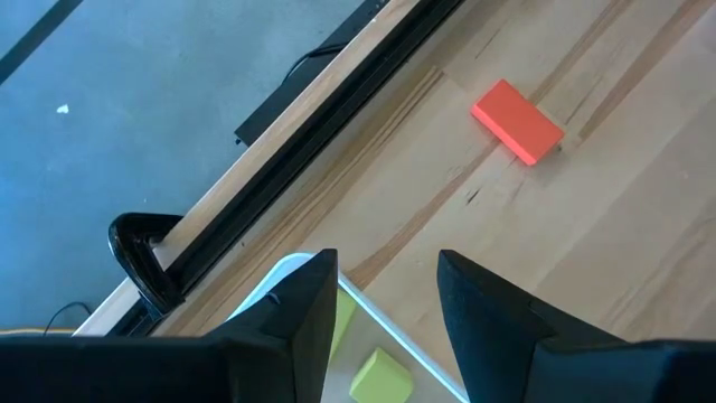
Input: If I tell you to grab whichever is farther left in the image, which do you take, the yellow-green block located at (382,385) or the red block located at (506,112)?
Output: The yellow-green block.
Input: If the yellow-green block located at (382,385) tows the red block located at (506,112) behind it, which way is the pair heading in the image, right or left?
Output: Left.
